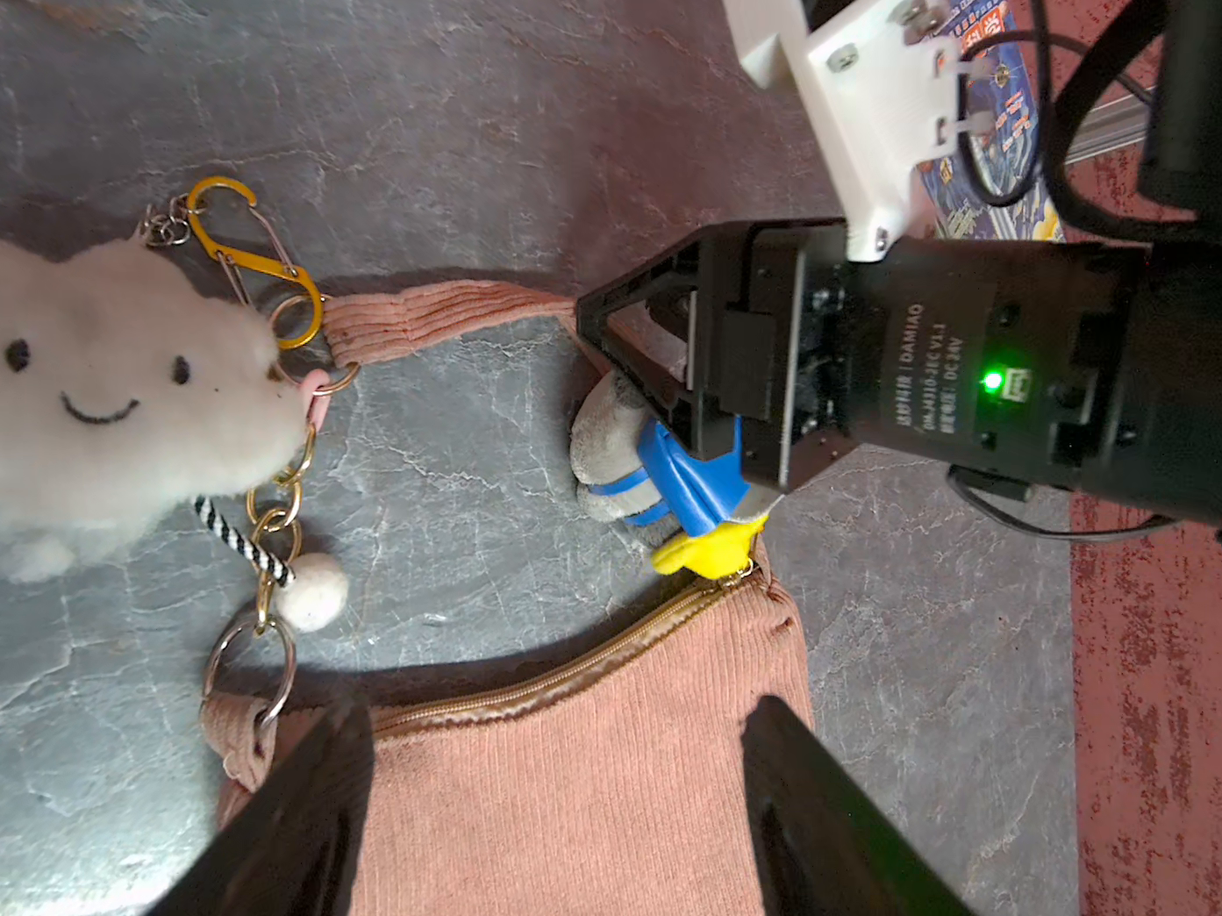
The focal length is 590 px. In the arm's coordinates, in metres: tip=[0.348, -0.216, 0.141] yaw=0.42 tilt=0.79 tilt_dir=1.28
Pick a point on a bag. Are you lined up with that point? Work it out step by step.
Bag: at (567, 783)
Spot straight below the gripper: (348, 585)
Gap right in the image ≈ 0.079 m
Gap up in the image ≈ -0.075 m
Image right, in the arm's axes = (cos(yaw), sin(yaw)) = (cos(0.42), sin(0.42)) = (0.913, 0.408)
Image up, in the arm's axes = (-sin(yaw), cos(yaw)) = (-0.408, 0.913)
Move = gap right · image right + gap up · image up = 0.079 · (0.913, 0.408) + (-0.075) · (-0.408, 0.913) = (0.103, -0.036) m
Target = tip + move = (0.348, -0.216) + (0.103, -0.036) = (0.451, -0.252) m
Distance to move = √(0.103² + (-0.036)²) = 0.109 m
Lined up (within 0.02 m)? 0.109 ≥ 0.02, so no
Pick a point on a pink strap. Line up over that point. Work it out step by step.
Pink strap: at (440, 306)
Spot straight below the gripper: (348, 585)
Gap right in the image ≈ 0.031 m
Gap up in the image ≈ 0.094 m
Image right, in the arm's axes = (cos(yaw), sin(yaw)) = (cos(0.42), sin(0.42)) = (0.913, 0.408)
Image up, in the arm's axes = (-sin(yaw), cos(yaw)) = (-0.408, 0.913)
Move = gap right · image right + gap up · image up = 0.031 · (0.913, 0.408) + 0.094 · (-0.408, 0.913) = (-0.010, 0.098) m
Target = tip + move = (0.348, -0.216) + (-0.010, 0.098) = (0.338, -0.118) m
Distance to move = √((-0.010)² + 0.098²) = 0.099 m
Lined up to begin with (within 0.02 m)? 0.099 ≥ 0.02, so no
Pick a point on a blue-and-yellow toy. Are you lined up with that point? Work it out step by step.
Blue-and-yellow toy: at (684, 489)
Spot straight below the gripper: (348, 585)
Gap right in the image ≈ 0.096 m
Gap up in the image ≈ 0.031 m
Image right, in the arm's axes = (cos(yaw), sin(yaw)) = (cos(0.42), sin(0.42)) = (0.913, 0.408)
Image up, in the arm's axes = (-sin(yaw), cos(yaw)) = (-0.408, 0.913)
Move = gap right · image right + gap up · image up = 0.096 · (0.913, 0.408) + 0.031 · (-0.408, 0.913) = (0.075, 0.067) m
Target = tip + move = (0.348, -0.216) + (0.075, 0.067) = (0.423, -0.149) m
Distance to move = √(0.075² + 0.067²) = 0.101 m
Lined up (within 0.02 m)? 0.101 ≥ 0.02, so no
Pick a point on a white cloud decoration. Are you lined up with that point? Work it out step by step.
White cloud decoration: at (55, 389)
Spot straight below the gripper: (348, 585)
Gap right in the image ≈ -0.077 m
Gap up in the image ≈ 0.056 m
Image right, in the arm's axes = (cos(yaw), sin(yaw)) = (cos(0.42), sin(0.42)) = (0.913, 0.408)
Image up, in the arm's axes = (-sin(yaw), cos(yaw)) = (-0.408, 0.913)
Move = gap right · image right + gap up · image up = -0.077 · (0.913, 0.408) + 0.056 · (-0.408, 0.913) = (-0.093, 0.020) m
Target = tip + move = (0.348, -0.216) + (-0.093, 0.020) = (0.255, -0.196) m
Distance to move = √((-0.093)² + 0.020²) = 0.095 m
Lined up (within 0.02 m)? 0.095 ≥ 0.02, so no
